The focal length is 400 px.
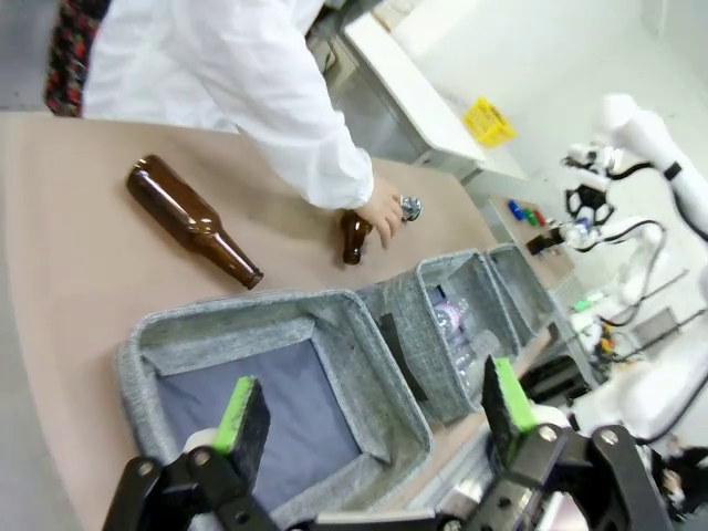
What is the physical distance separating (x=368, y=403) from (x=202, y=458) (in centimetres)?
40.3

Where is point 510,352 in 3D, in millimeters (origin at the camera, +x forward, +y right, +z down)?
(704, 293, 151)

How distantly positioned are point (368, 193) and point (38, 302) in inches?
16.61

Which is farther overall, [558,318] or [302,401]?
[558,318]

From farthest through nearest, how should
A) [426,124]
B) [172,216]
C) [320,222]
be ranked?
[426,124] > [320,222] > [172,216]

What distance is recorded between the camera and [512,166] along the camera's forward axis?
8.038 feet

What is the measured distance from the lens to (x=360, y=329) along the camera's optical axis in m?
0.475

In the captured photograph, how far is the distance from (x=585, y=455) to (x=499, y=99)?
3048 millimetres

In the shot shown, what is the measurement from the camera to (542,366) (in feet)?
8.287

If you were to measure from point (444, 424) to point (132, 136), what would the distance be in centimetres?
60.3

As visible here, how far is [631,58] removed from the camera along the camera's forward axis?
244.8 centimetres

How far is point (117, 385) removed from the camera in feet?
1.001

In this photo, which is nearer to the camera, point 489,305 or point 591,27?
point 489,305

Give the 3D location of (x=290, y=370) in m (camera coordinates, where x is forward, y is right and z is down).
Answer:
(0.443, -0.073, 0.112)

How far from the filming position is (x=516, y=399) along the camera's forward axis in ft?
0.364

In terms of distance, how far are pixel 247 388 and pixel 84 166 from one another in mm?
409

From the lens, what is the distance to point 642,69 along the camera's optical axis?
241.6 centimetres

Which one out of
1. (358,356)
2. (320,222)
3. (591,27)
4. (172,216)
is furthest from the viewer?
(591,27)

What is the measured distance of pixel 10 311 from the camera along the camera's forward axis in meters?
0.260

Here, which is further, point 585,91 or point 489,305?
point 585,91

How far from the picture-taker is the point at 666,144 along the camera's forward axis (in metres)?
0.631

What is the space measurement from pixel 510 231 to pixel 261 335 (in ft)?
5.819

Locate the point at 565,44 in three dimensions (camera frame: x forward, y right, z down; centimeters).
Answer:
(227.4, 152.4, -163.6)
